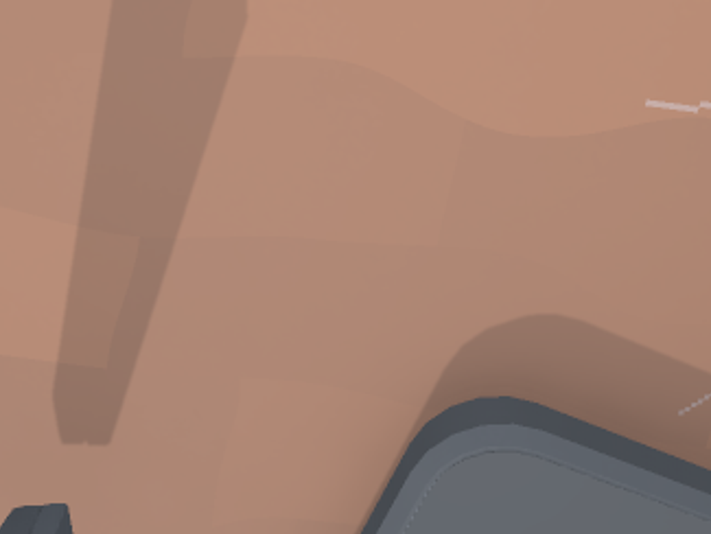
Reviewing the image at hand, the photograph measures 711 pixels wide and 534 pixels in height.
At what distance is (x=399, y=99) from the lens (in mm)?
97

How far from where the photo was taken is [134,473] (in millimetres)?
115

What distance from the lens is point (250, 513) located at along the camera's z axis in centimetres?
11.7

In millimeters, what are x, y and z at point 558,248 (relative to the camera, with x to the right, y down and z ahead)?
(19, -2, 102)

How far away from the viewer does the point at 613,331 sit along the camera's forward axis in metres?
0.106

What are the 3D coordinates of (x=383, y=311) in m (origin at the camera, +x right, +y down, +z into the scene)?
(0.003, 0.004, 0.106)

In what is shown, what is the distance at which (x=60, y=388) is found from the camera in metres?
0.111

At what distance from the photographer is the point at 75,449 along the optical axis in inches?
4.48

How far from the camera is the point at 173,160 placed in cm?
10.0

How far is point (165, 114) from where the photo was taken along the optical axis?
0.322ft

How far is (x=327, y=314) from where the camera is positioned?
0.348 ft
